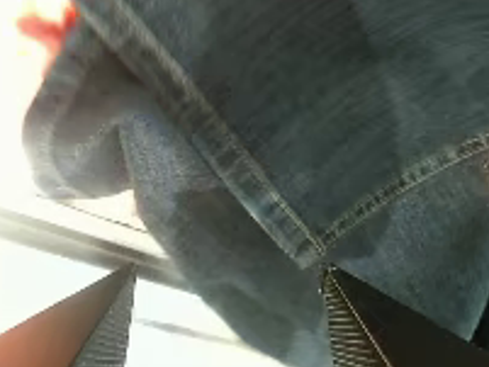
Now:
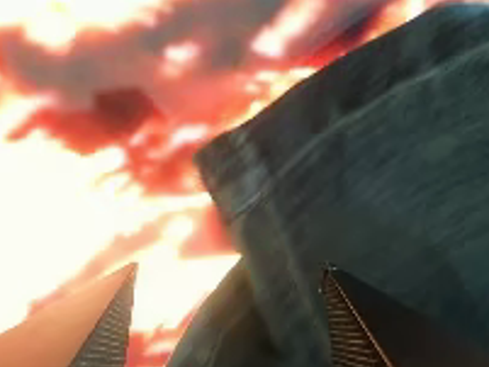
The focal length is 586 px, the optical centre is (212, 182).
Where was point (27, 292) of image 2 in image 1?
out of view
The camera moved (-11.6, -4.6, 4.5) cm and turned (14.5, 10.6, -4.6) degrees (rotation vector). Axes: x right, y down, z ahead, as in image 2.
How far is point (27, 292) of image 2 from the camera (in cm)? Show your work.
Same point in image 1: out of view, so can't triangulate
Estimated depth ≈ 20.5 cm
